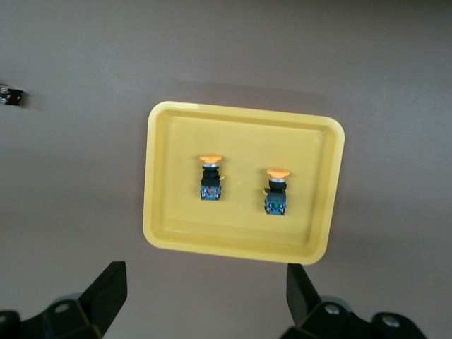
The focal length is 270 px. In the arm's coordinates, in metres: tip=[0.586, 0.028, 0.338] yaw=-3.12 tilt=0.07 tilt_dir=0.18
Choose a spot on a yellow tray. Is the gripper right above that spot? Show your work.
Yellow tray: pixel (256, 140)
Where the gripper would land: (232, 179)
Offset right in the image ≈ 0.044 m
Offset up in the image ≈ 0.070 m
Image right, in the arm's axes = (cos(yaw), sin(yaw)) = (cos(-3.12), sin(-3.12)) = (-1.000, -0.022)
Image up, in the arm's axes = (-sin(yaw), cos(yaw)) = (0.022, -1.000)
Move = offset right · image right + offset up · image up = 0.044 · (-1.000, -0.022) + 0.070 · (0.022, -1.000) = (-0.042, -0.071) m
Target = tip + move = (0.586, 0.028) + (-0.042, -0.071) = (0.544, -0.043) m
Length of the move = √((-0.042)² + (-0.071)²) = 0.082 m
Lined up (within 0.02 m)? 0.082 ≥ 0.02, so no
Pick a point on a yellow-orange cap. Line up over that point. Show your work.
Yellow-orange cap: pixel (278, 173)
Where the gripper would land: (232, 179)
Offset right in the image ≈ 0.079 m
Offset up in the image ≈ 0.016 m
Image right, in the arm's axes = (cos(yaw), sin(yaw)) = (cos(-3.12), sin(-3.12)) = (-1.000, -0.022)
Image up, in the arm's axes = (-sin(yaw), cos(yaw)) = (0.022, -1.000)
Move = offset right · image right + offset up · image up = 0.079 · (-1.000, -0.022) + 0.016 · (0.022, -1.000) = (-0.079, -0.018) m
Target = tip + move = (0.586, 0.028) + (-0.079, -0.018) = (0.507, 0.010) m
Length of the move = √((-0.079)² + (-0.018)²) = 0.081 m
Lined up before moving (within 0.02 m)? 0.081 ≥ 0.02, so no
